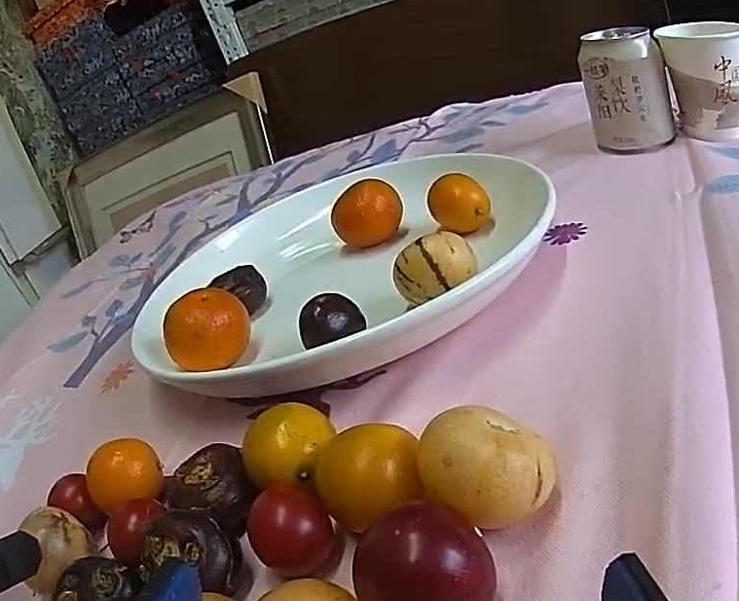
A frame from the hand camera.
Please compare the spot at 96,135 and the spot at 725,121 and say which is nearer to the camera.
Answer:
The spot at 725,121
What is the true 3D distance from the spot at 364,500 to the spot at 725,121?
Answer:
Around 38 cm
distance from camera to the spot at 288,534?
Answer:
Around 18 cm
